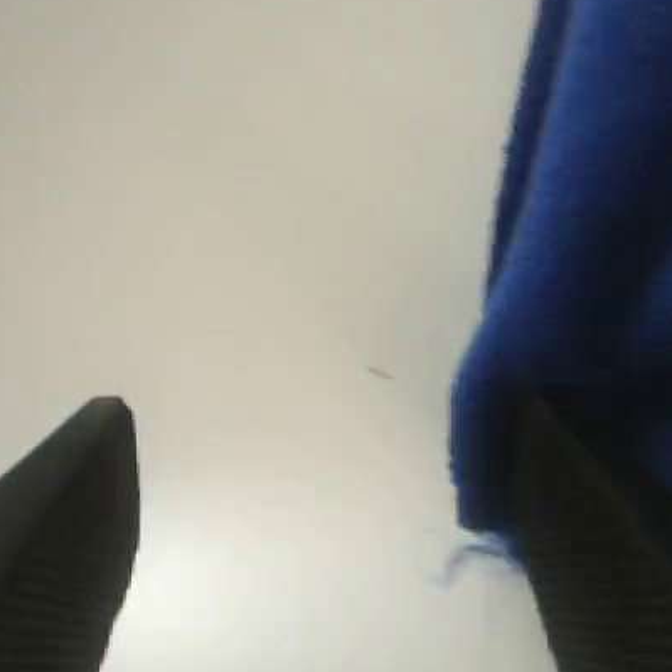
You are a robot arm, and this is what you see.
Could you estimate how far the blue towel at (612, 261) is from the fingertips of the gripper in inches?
2.0 inches
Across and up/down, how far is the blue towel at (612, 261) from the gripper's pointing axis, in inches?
right 1.7 inches, up 0.9 inches
